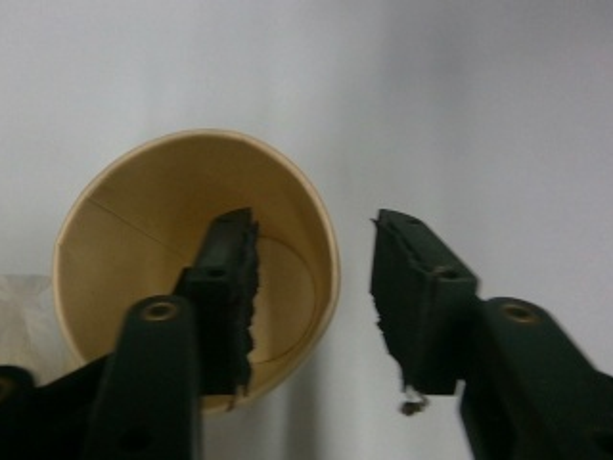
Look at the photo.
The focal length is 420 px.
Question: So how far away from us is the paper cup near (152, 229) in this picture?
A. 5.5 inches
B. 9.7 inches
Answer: A.

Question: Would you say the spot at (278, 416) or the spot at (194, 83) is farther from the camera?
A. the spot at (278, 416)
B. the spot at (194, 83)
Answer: B.

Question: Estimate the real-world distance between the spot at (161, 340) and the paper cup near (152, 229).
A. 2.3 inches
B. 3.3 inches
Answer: B.

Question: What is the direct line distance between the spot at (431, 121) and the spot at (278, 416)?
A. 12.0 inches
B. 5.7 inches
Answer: B.

